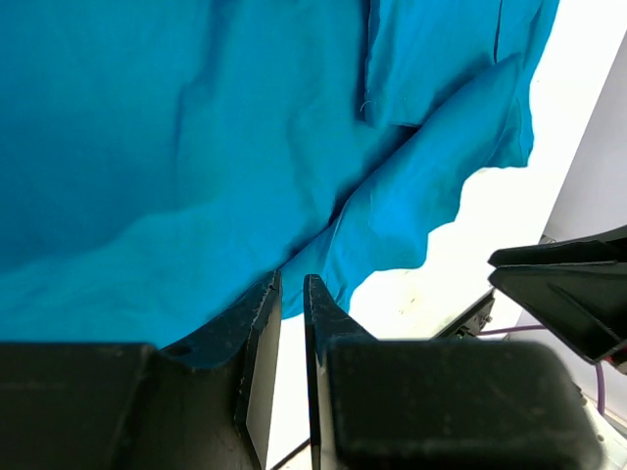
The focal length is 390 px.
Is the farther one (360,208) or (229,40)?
(360,208)

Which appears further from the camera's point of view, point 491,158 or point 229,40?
point 491,158

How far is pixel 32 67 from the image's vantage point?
118 mm

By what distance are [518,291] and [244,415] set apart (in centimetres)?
23.7

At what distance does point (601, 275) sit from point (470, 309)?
333mm

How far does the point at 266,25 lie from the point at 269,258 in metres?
0.121

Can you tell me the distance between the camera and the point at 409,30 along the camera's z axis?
0.655ft

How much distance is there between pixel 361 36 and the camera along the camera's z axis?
191 millimetres

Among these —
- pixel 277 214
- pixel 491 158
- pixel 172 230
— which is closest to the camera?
pixel 172 230

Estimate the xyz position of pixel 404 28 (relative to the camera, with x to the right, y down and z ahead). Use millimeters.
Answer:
(50, -107, 195)

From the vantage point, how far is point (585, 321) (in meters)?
0.240

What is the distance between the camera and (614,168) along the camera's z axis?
541 millimetres

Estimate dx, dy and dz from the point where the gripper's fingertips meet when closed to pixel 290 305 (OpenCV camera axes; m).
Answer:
(-0.004, 0.024, 0.089)

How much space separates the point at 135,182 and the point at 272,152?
6.7 cm

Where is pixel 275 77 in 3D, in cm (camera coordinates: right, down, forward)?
(-1.4, -7.2, 17.2)

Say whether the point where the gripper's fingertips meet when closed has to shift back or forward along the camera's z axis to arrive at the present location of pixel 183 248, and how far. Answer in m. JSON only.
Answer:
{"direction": "forward", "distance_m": 0.036}

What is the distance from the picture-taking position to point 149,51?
136 millimetres

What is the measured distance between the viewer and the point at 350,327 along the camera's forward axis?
0.091 m

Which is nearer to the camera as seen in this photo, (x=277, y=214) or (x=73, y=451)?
(x=73, y=451)

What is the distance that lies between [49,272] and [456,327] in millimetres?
495

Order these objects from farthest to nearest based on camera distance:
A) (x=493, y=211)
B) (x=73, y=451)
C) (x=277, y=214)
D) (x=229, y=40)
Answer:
(x=493, y=211) > (x=277, y=214) > (x=229, y=40) > (x=73, y=451)

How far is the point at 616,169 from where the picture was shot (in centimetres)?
53.9

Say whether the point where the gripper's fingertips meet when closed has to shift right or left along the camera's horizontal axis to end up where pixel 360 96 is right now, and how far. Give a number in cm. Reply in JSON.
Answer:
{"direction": "right", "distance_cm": 3.5}

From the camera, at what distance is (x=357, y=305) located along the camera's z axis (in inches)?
12.84

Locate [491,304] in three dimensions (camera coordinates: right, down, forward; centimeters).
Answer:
(27.9, 9.8, 57.5)

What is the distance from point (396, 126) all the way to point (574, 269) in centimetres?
14.1

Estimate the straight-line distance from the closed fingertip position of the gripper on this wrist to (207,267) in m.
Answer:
0.069
